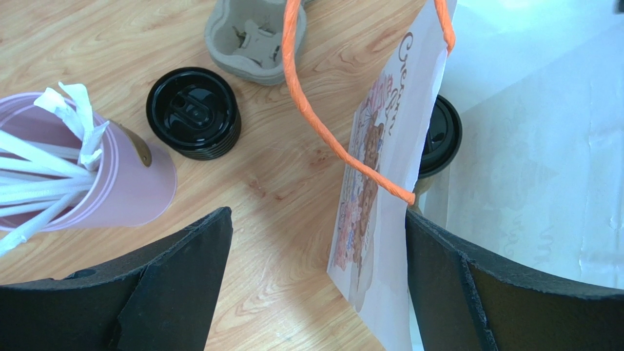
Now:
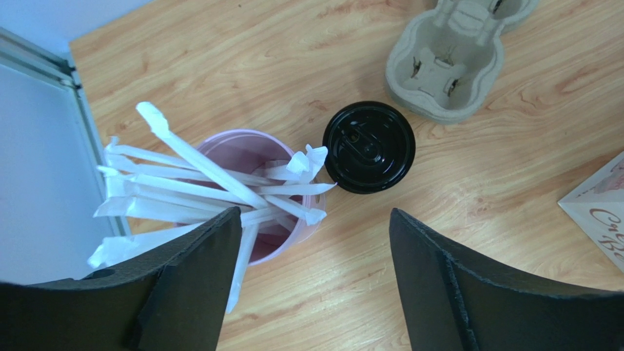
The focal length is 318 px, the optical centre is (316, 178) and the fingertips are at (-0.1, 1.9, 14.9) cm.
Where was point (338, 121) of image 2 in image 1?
[159, 89]
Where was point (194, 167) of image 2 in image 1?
out of view
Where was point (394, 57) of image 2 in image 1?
[211, 26]
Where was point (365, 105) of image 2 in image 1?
[184, 71]
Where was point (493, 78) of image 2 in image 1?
[299, 38]
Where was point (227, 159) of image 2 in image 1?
[35, 133]
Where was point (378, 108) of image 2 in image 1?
[197, 73]
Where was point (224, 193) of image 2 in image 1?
[29, 164]
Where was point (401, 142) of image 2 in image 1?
[225, 102]
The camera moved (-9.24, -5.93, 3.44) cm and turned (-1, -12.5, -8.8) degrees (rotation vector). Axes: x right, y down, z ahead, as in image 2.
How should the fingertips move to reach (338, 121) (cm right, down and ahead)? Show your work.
In image 1: (159, 89)
Lens distortion: small
Without the rotation = (159, 89) rotated by (1, 12.5, 8.8) degrees = (252, 73)
Parallax in x = 252 − 338 = -86 px
Pixels from centre = 252 − 316 = -64 px
Depth = (focal length × move right − pixels from centre × move ahead) / parallax = (318 × (-9.24) − (-64) × 3.44) / (-86) = (-2938.32 − (-220.16)) / (-86) = -2718.16 / (-86) = 31.6 cm
Right of the camera = (x − centre x) × depth / focal length = (338 − 316) × 31.6 / 318 = 2.2 cm
Down from the camera = (y − centre y) × depth / focal length = (121 − 178) × 31.6 / 318 = -5.7 cm
Offset = (right, down, depth) − fingertips = (2.2, -5.7, 31.6) − (-0.1, 1.9, 14.9) = (2.3, -7.6, 16.7) cm
Would closing now pinch that exact spot? no
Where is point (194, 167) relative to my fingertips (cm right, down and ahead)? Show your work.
In image 1: out of view, so can't triangulate
Estimated depth ≈ 24.0 cm
Right of the camera = (x − centre x) × depth / focal length = (194 − 316) × 24.0 / 318 = -9.2 cm
Down from the camera = (y − centre y) × depth / focal length = (167 − 178) × 24.0 / 318 = -0.8 cm
Offset = (right, down, depth) − fingertips = (-9.2, -0.8, 24.0) − (-0.1, 1.9, 14.9) = (-9.1, -2.7, 9.1) cm
Would closing now pinch that exact spot? no
